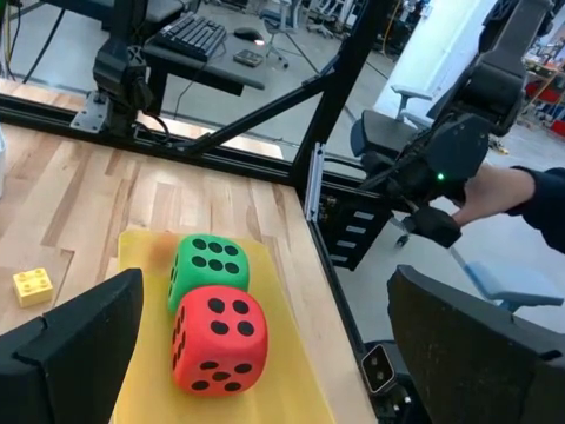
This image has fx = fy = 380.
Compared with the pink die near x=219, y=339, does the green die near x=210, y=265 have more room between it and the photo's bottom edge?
Yes.

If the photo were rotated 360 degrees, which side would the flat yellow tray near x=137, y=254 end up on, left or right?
Left.

